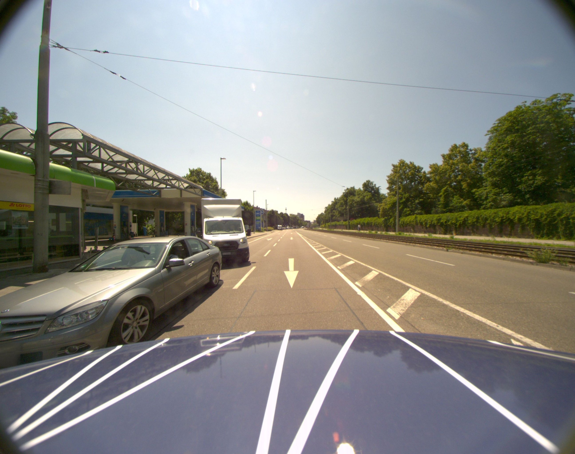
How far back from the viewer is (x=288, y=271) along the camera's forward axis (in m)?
7.66

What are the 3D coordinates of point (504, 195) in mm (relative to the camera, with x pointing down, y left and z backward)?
(-3565, -22800, -21322)

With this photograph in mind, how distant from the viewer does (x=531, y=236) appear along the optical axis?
17955 mm

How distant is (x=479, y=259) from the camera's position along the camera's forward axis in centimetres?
963

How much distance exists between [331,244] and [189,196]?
15.2 metres

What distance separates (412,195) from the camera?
38906 millimetres

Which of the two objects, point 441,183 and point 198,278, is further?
point 441,183

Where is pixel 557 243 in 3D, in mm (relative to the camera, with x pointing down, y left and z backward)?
(1054, -19449, -14623)

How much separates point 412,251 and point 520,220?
15.1 m

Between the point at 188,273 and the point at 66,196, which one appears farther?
the point at 66,196

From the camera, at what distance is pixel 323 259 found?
10132 mm

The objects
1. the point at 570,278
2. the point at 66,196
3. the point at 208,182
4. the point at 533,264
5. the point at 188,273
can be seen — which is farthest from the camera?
the point at 208,182

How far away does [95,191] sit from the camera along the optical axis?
9136 millimetres

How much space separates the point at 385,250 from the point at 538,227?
15.8 m

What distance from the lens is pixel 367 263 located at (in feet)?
28.2

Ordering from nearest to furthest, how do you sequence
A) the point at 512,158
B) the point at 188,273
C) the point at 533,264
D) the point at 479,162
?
the point at 188,273
the point at 533,264
the point at 512,158
the point at 479,162

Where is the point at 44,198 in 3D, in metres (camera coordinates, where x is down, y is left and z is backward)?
(-1.06, 8.45, -6.97)

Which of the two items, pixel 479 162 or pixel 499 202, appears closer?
pixel 499 202

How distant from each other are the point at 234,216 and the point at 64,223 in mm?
11288

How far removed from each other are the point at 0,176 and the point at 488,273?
16607 mm

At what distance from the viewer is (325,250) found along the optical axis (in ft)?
44.8

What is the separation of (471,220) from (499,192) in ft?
12.2

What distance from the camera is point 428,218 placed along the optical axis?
30.7 meters
